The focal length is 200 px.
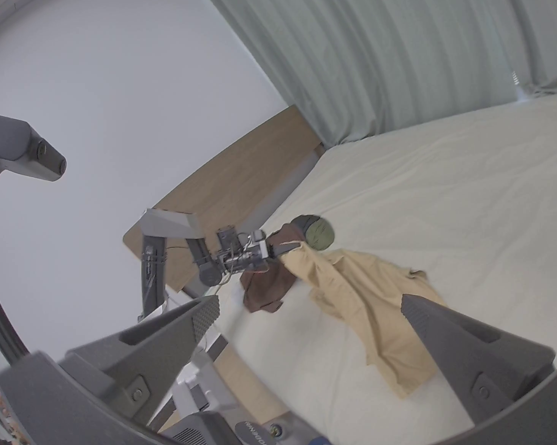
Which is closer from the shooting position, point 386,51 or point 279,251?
point 279,251

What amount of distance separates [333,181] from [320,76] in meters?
0.790

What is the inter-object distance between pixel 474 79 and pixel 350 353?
136.2 centimetres

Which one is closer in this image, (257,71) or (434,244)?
(434,244)

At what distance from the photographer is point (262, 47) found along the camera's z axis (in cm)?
114.4

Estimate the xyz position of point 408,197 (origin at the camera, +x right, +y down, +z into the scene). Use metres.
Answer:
(0.459, -0.082, 0.601)

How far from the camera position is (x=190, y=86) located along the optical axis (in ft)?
3.518

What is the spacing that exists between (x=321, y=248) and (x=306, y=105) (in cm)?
122.0

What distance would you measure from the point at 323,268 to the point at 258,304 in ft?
0.989

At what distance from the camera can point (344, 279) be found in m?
0.452

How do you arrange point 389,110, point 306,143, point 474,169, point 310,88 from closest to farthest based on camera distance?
1. point 474,169
2. point 389,110
3. point 310,88
4. point 306,143

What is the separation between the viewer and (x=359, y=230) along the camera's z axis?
0.659 m

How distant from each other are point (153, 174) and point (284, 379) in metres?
1.107

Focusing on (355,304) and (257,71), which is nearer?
(355,304)

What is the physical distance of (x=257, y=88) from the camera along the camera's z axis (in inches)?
52.21

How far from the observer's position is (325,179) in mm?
1145

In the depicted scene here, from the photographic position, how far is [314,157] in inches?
61.49

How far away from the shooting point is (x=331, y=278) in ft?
1.524

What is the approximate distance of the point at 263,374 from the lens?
490mm

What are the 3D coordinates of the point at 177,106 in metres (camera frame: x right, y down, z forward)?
(-0.651, -0.689, 1.042)

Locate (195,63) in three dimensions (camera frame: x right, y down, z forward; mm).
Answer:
(-615, -1058, 1065)

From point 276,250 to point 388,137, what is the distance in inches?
41.96

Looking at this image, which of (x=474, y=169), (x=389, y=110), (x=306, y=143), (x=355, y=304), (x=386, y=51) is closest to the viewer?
(x=355, y=304)
